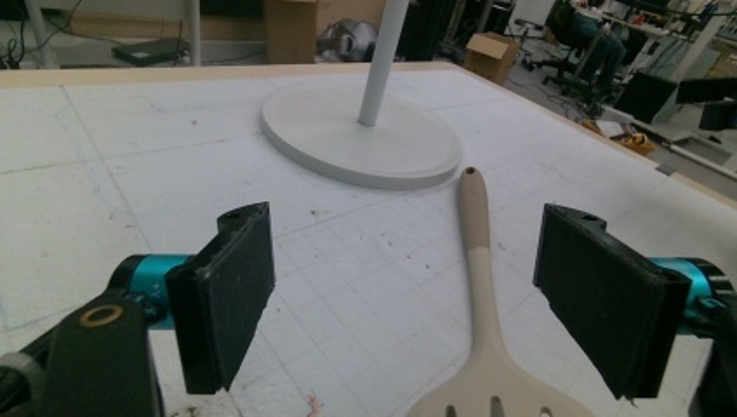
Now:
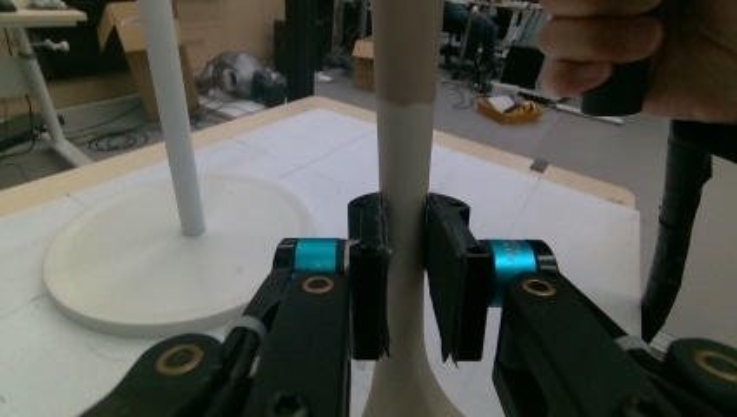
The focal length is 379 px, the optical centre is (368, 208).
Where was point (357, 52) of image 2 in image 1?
[472, 46]
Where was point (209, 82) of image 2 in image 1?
[327, 43]
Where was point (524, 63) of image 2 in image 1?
[646, 94]
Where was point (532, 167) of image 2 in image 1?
[658, 169]
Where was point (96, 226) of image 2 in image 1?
[293, 100]
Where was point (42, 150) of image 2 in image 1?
hidden
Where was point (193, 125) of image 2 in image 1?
hidden
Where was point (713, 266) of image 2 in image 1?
out of view
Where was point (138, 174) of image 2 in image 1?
[313, 77]
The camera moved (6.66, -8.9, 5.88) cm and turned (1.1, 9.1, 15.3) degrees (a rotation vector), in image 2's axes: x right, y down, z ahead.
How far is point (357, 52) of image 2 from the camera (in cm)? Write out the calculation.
In image 1: (472, 46)
Lens distortion: small
Corrected for the turn = (472, 46) rotated by (-1.1, -9.1, -15.3) degrees = (366, 45)
Shift in x = 366 − 357 = 9 px, too small to triangulate
Depth by eye ≈ 286.8 cm
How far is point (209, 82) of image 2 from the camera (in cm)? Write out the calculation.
In image 1: (327, 43)
Lens distortion: small
Corrected for the turn = (327, 43) rotated by (-1.1, -9.1, -15.3) degrees = (223, 70)
Shift in x = 223 − 209 = 14 px
Pixels from centre = 223 − 368 = -145 px
Depth = (focal length × move right − pixels from centre × move ahead) ÷ shift = (379 × 6.66 − (-145) × 5.88) ÷ 14 = (2524.14 − (-852.6)) ÷ 14 = 3376.74 ÷ 14 = 241.2 cm
